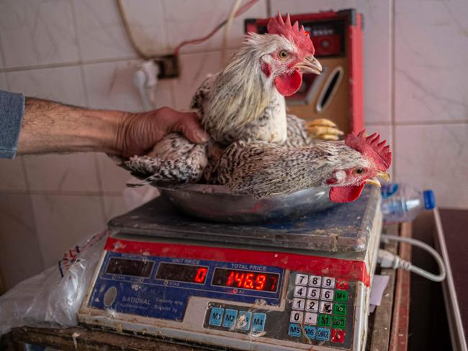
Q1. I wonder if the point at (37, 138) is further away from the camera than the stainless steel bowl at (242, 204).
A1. yep

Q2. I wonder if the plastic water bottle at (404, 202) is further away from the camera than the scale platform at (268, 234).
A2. yep

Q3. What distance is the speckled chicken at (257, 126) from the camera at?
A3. approx. 81.8 cm

